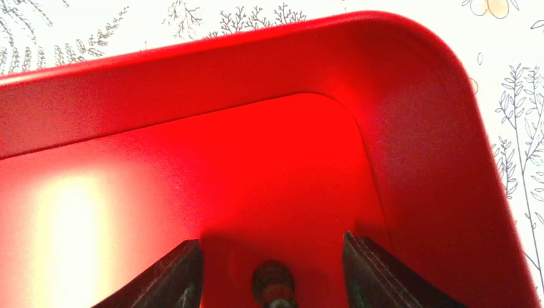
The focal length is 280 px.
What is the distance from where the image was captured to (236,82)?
2.95 inches

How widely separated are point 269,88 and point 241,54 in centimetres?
3.4

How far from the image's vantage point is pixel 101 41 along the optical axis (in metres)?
0.10

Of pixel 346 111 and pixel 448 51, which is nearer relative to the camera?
pixel 448 51

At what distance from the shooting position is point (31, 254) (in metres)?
0.09

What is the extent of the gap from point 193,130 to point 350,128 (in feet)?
0.20

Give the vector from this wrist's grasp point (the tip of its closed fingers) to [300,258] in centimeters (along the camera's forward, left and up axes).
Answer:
(0.8, -0.8, -0.5)

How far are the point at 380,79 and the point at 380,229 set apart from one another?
0.196 feet

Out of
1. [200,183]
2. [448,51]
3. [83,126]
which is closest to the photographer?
[448,51]

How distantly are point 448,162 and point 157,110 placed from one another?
80 mm

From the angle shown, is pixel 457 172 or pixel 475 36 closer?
pixel 457 172

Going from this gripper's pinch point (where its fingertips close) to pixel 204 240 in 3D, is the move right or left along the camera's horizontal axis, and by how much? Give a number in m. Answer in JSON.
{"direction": "left", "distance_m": 0.027}

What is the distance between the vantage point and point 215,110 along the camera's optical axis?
0.333ft

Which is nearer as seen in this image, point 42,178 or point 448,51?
point 448,51

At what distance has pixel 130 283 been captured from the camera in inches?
2.49

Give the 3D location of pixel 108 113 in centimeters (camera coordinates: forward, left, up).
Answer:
(7.4, 4.5, 1.2)

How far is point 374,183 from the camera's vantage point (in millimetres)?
109

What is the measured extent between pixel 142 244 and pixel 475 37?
166 mm

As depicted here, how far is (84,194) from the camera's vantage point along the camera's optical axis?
3.83 inches

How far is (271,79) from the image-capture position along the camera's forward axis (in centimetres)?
8.1

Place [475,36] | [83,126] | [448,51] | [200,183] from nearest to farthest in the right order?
[448,51], [83,126], [200,183], [475,36]

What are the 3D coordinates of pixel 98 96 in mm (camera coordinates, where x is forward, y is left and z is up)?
(61, 39, 13)

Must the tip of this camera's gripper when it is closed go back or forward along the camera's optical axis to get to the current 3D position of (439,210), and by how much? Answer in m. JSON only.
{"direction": "back", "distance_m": 0.023}

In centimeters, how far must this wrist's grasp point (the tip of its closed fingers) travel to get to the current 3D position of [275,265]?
0.7

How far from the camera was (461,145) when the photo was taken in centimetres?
5.9

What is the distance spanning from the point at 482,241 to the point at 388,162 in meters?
0.04

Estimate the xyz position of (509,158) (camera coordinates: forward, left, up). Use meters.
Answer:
(0.121, -0.105, -0.001)
